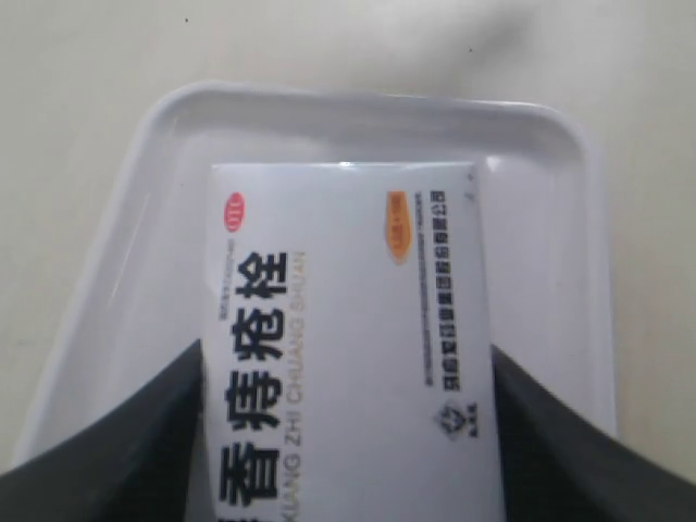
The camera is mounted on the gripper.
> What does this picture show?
A white box printed with Chinese text is in front of a shallow white tray on a pale surface, with dark, blurry gripper fingers on either side of it.
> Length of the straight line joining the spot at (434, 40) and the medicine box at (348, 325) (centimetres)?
20.5
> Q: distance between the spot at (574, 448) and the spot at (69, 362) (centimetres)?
19.2
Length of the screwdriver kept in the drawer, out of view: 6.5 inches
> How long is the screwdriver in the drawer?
The screwdriver is 6.5 inches long.
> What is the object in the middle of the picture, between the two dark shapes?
It is a white medicine box with Chinese writing on it.
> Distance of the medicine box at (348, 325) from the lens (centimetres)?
9.8
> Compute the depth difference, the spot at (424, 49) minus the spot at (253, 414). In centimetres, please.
16.8
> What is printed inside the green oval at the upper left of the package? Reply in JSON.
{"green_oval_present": false, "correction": "The oval at the upper left of the package is red, not green.", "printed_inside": "OTC"}
